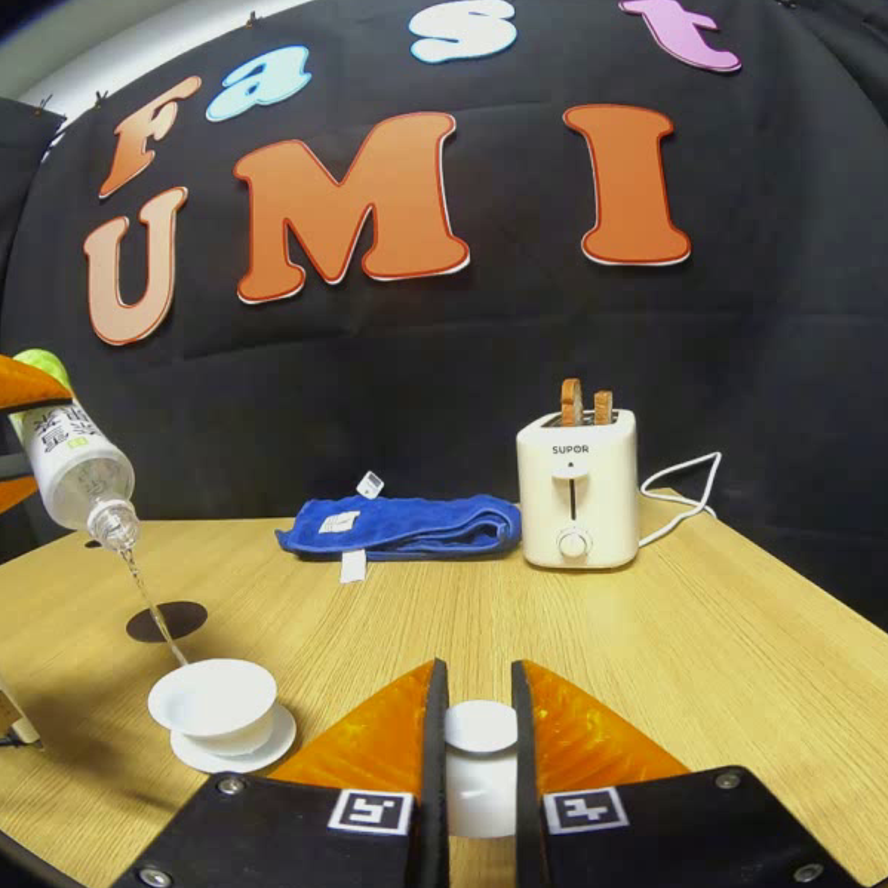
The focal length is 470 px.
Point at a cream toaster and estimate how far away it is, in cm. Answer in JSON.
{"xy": [577, 489], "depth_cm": 45.2}
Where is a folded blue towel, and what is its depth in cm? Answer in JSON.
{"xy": [403, 524], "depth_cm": 59.7}
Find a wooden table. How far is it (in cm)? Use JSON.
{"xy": [779, 684], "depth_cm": 22.7}
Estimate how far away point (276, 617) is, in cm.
42.3
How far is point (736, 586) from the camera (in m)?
0.37
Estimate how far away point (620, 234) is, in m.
0.55
